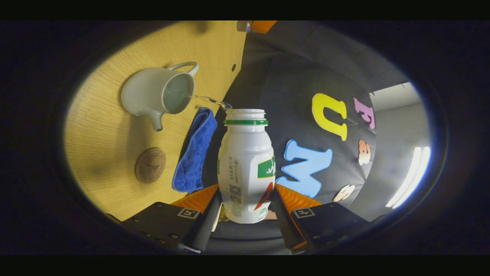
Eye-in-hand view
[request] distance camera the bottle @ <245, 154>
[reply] approximately 9.7 cm
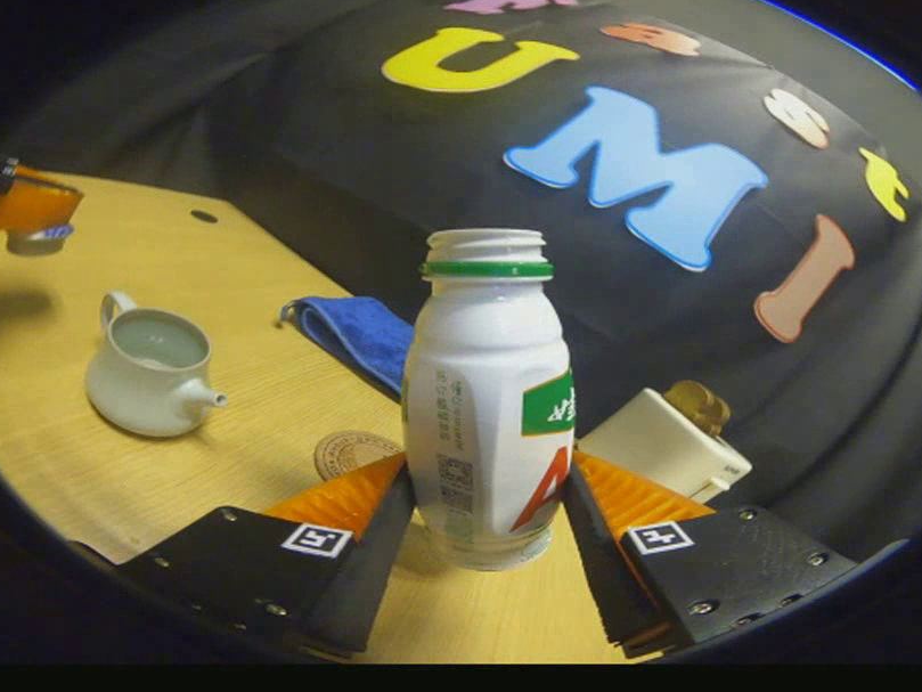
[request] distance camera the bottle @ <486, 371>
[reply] approximately 9.7 cm
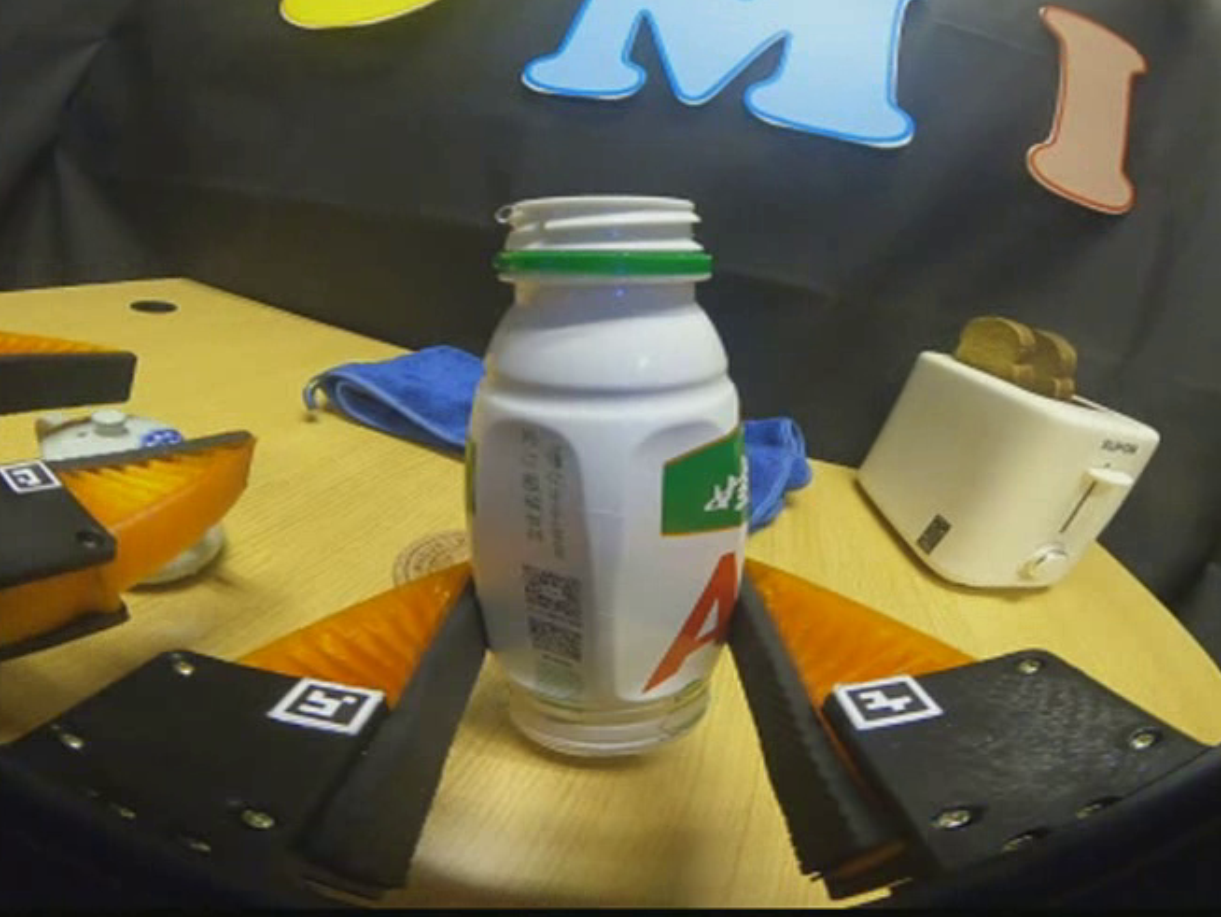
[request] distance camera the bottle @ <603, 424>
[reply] approximately 9.7 cm
